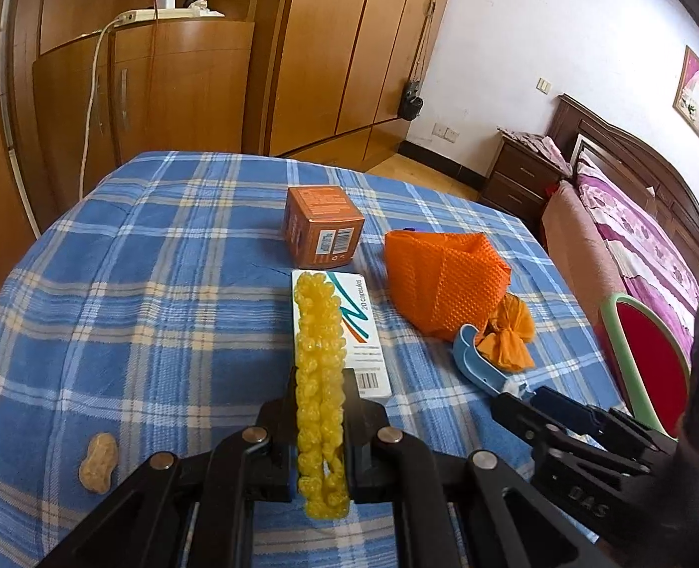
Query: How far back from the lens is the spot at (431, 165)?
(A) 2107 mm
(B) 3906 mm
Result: A
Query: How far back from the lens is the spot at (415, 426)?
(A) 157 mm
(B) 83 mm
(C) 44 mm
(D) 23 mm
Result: A
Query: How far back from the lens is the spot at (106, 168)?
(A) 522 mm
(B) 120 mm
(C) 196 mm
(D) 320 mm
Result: A
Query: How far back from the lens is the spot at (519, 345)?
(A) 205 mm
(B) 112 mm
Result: A
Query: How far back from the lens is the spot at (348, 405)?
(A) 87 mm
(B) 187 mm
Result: A
